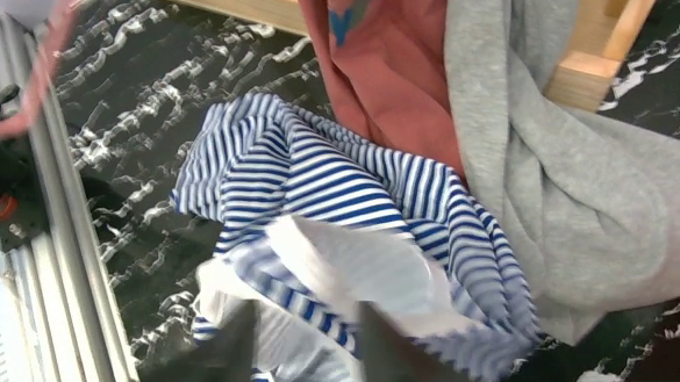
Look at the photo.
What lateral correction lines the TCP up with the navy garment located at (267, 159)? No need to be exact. Left by 0.04 m.
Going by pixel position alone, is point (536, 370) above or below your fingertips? Below.
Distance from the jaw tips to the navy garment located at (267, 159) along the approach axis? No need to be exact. ~0.25 m.
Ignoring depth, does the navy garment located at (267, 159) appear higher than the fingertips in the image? Yes.
